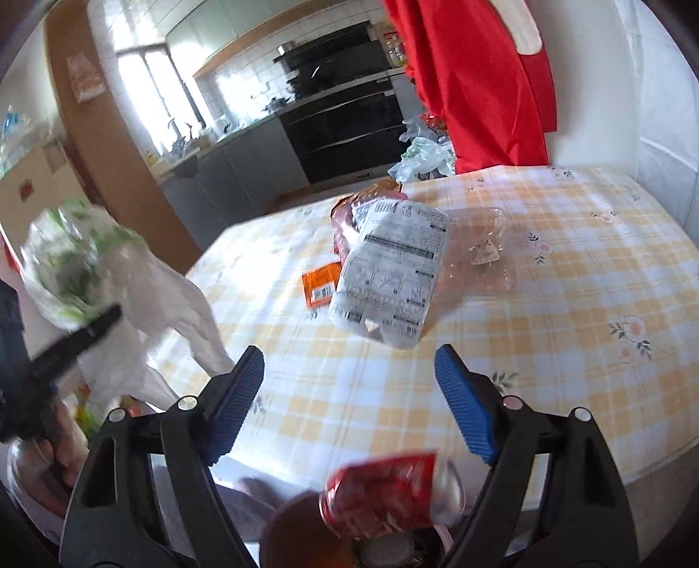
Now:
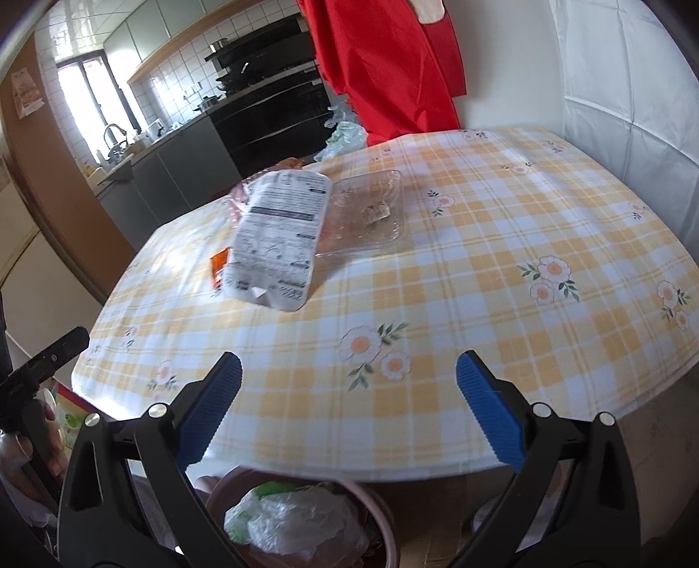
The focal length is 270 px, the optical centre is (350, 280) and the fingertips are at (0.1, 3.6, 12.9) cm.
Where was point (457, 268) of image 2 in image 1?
[560, 322]
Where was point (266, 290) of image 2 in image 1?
[379, 324]
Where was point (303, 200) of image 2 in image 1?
[423, 237]
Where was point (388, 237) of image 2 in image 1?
[498, 283]
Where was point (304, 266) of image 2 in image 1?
[420, 304]
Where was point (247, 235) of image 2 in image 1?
[360, 264]
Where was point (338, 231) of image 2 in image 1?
[449, 269]
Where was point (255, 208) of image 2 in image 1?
[371, 237]
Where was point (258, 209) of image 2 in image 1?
[374, 239]
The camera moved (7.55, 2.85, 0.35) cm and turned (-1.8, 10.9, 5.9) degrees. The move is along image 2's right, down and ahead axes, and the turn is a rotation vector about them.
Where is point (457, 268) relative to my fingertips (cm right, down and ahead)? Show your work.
Same point in image 1: (560, 322)
Lens distortion: too large to triangulate
Estimated depth ≈ 26.3 cm
Right of the camera ≈ 11.0 cm
Down from the camera ≈ -1.2 cm
Offset = (right, down, depth) − fingertips = (11.0, -1.2, 26.3) − (0.1, 3.6, 12.9) = (10.9, -4.8, 13.4) cm
Is that point where the fingertips would close? no
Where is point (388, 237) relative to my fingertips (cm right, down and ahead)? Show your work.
Same point in image 1: (498, 283)
Lens distortion: too large to triangulate
Estimated depth ≈ 32.7 cm
Right of the camera = (x − centre x) × depth ÷ focal length = (388 − 350) × 32.7 ÷ 270 = 4.6 cm
Down from the camera = (y − centre y) × depth ÷ focal length = (237 − 280) × 32.7 ÷ 270 = -5.2 cm
Offset = (right, down, depth) − fingertips = (4.6, -5.2, 32.7) − (0.1, 3.6, 12.9) = (4.5, -8.8, 19.8) cm
Is that point where the fingertips would close? no
